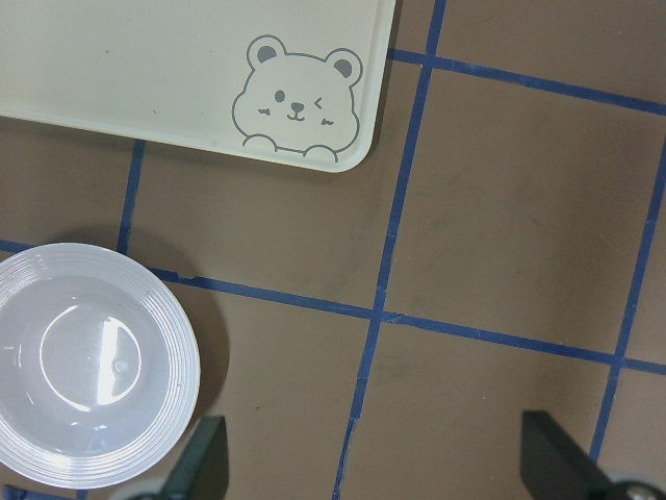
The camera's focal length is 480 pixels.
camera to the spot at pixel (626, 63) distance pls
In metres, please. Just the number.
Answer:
0.441
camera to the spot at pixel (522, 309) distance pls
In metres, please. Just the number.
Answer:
0.459
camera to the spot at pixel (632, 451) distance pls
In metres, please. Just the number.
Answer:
0.472
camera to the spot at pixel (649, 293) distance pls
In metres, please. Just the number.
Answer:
0.459
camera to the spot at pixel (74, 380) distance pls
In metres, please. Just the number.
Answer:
0.450
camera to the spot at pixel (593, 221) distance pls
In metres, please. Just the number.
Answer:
0.453
